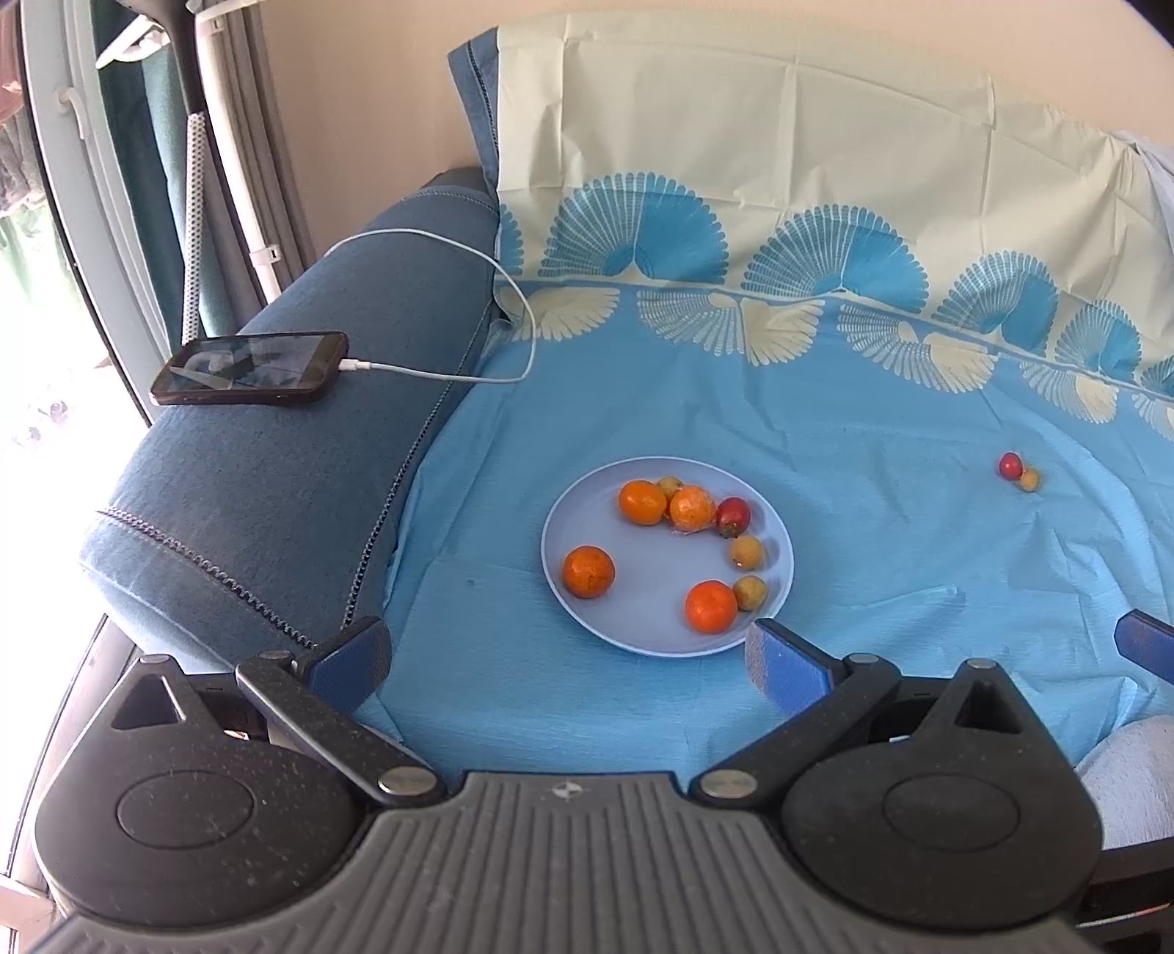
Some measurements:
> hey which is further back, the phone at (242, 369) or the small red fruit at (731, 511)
I'd go with the small red fruit.
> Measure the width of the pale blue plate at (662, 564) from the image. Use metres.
My estimate is 0.199m.
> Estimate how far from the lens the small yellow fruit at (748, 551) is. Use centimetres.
About 41.6cm.
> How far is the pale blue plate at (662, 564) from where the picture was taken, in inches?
Its depth is about 16.9in.
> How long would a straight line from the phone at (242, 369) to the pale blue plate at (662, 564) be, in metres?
Around 0.364m, point to point.
